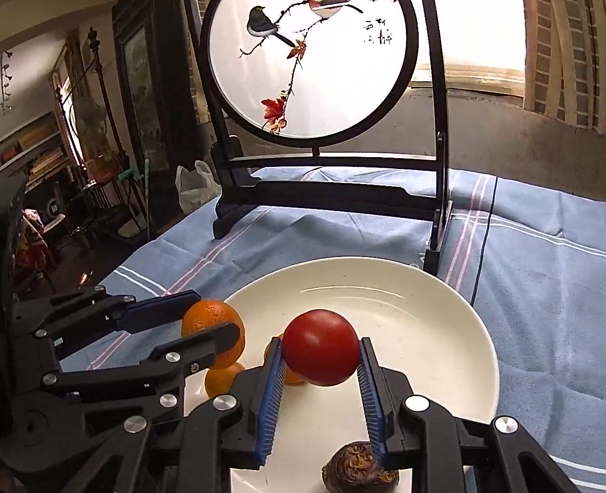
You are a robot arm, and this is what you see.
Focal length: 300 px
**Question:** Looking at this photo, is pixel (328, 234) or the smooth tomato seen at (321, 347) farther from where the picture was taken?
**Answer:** pixel (328, 234)

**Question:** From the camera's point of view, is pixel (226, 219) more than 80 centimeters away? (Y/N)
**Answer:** N

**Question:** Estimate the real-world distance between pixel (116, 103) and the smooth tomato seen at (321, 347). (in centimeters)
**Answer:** 221.0 centimeters

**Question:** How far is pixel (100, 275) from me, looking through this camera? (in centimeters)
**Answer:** 206.1 centimeters

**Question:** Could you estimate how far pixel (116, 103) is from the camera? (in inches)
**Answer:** 62.4 inches

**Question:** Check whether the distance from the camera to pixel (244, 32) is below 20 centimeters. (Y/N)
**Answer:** N

